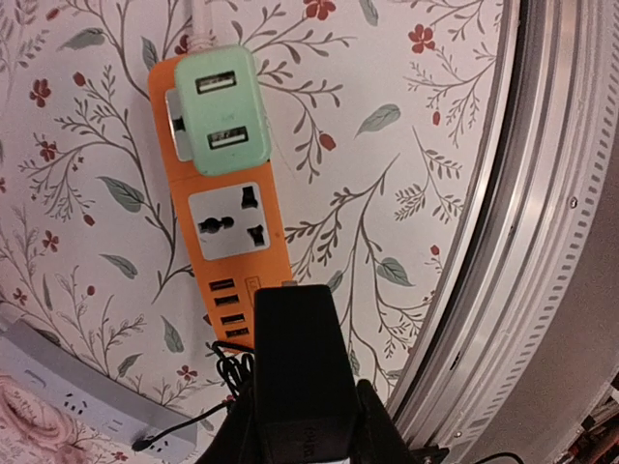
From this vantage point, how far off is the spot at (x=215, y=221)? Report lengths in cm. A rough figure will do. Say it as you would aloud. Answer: Fifteen centimetres
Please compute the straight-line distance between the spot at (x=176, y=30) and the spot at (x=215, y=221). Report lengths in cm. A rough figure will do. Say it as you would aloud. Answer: Eleven centimetres
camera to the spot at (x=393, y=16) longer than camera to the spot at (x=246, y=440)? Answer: Yes
